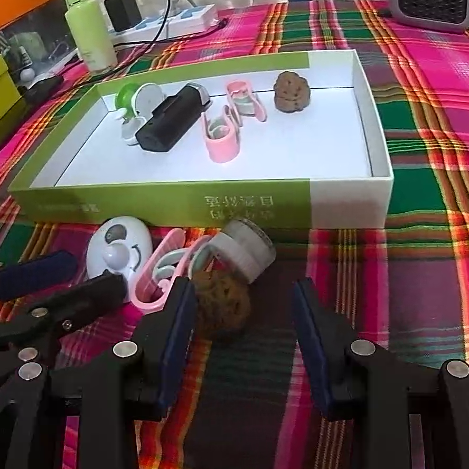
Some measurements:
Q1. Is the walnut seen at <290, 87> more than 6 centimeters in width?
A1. Nope

